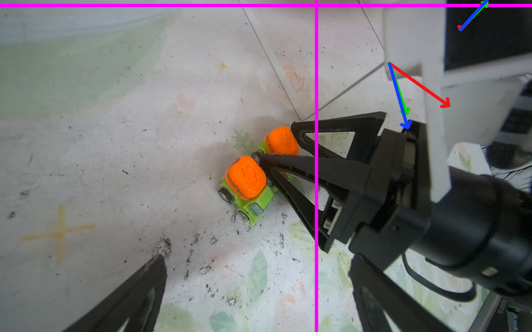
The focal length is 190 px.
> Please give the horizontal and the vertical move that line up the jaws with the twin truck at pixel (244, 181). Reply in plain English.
Needs 0.4 inches to the left and 0.5 inches up to point at the twin truck at pixel (244, 181).
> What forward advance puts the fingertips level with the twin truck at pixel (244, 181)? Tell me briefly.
About 2.2 inches.
